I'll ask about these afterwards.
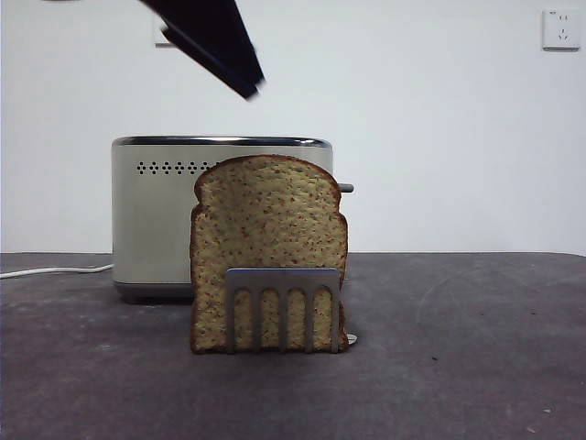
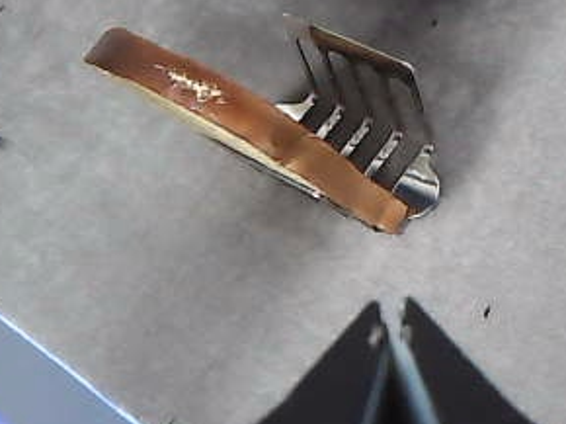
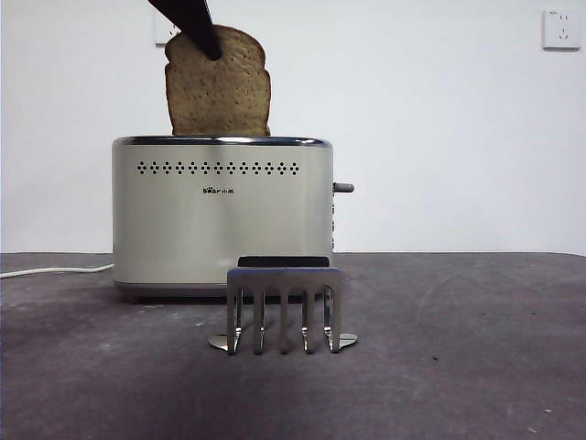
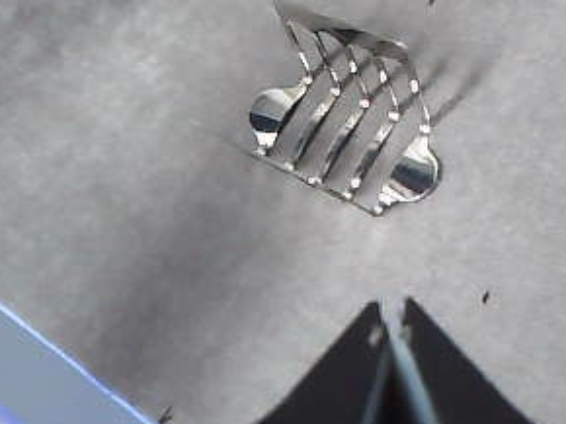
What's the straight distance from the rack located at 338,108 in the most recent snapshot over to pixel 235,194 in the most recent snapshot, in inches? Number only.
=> 2.7
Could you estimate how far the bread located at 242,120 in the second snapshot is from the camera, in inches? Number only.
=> 12.7
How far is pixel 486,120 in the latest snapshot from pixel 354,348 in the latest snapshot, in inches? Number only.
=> 12.9
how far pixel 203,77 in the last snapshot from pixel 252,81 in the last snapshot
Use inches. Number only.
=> 1.2
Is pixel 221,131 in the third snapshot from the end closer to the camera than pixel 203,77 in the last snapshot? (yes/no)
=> Yes
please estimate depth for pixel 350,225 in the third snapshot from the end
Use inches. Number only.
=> 17.4
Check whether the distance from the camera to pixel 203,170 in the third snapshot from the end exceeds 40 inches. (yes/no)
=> No
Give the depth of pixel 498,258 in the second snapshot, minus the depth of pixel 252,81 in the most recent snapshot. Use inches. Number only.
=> -3.2
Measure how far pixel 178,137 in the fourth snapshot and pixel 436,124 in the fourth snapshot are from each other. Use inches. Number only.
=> 5.7
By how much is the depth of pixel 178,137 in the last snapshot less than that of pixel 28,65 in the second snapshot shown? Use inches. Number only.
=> 3.2
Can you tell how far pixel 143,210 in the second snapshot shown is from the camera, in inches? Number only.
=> 19.5
